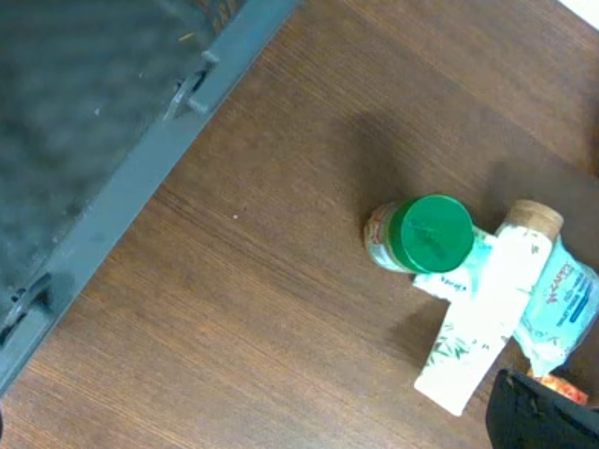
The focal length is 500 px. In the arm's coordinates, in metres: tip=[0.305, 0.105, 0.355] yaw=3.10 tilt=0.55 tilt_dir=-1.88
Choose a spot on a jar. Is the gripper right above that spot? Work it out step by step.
Jar: at (420, 229)
Spot straight below the gripper: (183, 289)
Offset right in the picture ≈ 0.189 m
Offset up in the picture ≈ 0.053 m
Picture right, in the arm's axes = (cos(yaw), sin(yaw)) = (cos(3.10), sin(3.10)) = (-0.999, 0.042)
Picture up, in the arm's axes = (-sin(yaw), cos(yaw)) = (-0.042, -0.999)
Move = offset right × picture right + offset up × picture up = 0.189 × (-0.999, 0.042) + 0.053 × (-0.042, -0.999) = (-0.191, -0.045) m
Target = tip + move = (0.305, 0.105) + (-0.191, -0.045) = (0.114, 0.060) m
Distance to move = √((-0.191)² + (-0.045)²) = 0.196 m
Lined up (within 0.02 m)? 0.196 ≥ 0.02, so no
